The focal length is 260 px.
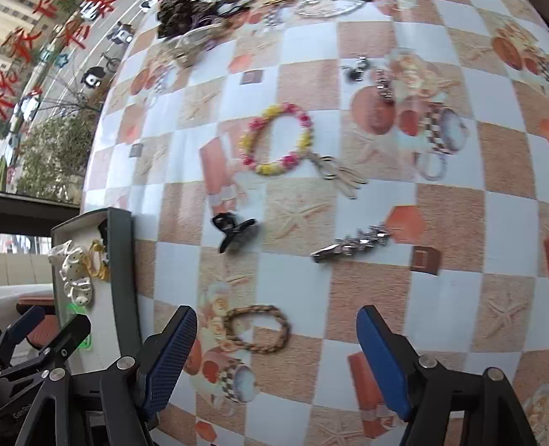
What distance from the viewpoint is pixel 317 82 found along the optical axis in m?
0.227

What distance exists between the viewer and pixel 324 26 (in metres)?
0.233

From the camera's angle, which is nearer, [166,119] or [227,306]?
[227,306]

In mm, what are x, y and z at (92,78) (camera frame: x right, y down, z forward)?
(-2831, -2340, 2886)

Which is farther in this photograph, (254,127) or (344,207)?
(254,127)

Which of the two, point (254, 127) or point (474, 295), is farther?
point (254, 127)

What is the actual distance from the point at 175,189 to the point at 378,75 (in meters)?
0.240

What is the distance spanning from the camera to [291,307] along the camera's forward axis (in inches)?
8.22

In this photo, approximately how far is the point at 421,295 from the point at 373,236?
2.38 inches

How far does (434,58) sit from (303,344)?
0.989 feet

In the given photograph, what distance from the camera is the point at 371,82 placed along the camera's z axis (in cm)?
20.7

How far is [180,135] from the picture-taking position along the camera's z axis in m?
0.280

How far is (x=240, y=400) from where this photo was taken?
213 mm

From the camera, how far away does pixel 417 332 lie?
0.169 m

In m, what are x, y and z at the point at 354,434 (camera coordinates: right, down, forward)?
(0.073, 0.190, 0.169)

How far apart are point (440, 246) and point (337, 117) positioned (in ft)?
0.460

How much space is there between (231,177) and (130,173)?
160 mm

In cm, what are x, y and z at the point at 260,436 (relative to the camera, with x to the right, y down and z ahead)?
(-1.4, 21.5, 19.9)

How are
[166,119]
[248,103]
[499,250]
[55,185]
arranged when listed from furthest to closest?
1. [55,185]
2. [166,119]
3. [248,103]
4. [499,250]

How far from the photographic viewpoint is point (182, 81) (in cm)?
29.7

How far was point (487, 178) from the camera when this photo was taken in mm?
161

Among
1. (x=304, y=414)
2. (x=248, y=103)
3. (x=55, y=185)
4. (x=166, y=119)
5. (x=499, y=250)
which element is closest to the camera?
(x=499, y=250)

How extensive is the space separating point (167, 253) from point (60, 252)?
20.5 cm
